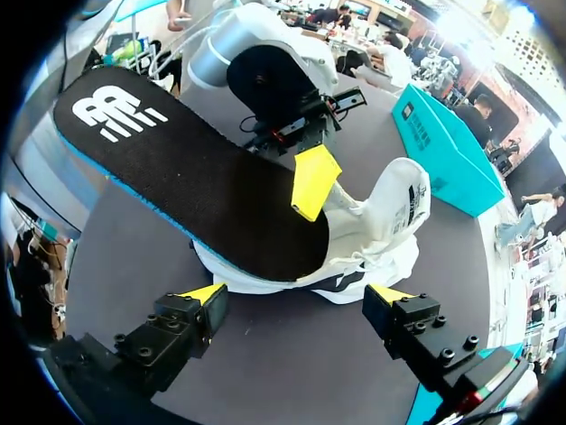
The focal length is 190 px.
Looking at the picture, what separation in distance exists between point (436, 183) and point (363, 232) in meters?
0.312

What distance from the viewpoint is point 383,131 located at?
1.443 ft

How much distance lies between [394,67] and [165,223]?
8.000ft

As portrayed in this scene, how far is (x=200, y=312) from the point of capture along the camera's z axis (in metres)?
0.072

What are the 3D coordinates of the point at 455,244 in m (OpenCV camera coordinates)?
(0.398, 0.071, 0.301)

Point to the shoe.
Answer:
[394,221]

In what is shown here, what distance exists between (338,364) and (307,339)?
60mm

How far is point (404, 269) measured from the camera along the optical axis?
0.640 ft

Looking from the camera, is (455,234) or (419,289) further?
(455,234)

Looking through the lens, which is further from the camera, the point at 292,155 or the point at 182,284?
the point at 292,155

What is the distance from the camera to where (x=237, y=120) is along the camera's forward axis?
0.363 metres

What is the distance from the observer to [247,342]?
0.187m

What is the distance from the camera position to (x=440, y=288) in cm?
24.6

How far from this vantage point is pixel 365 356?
18.7cm

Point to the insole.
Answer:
[202, 176]

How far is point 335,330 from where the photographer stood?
0.205 metres

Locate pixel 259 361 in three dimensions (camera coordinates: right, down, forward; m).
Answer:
(-0.032, 0.178, 0.176)

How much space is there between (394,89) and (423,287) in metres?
2.162
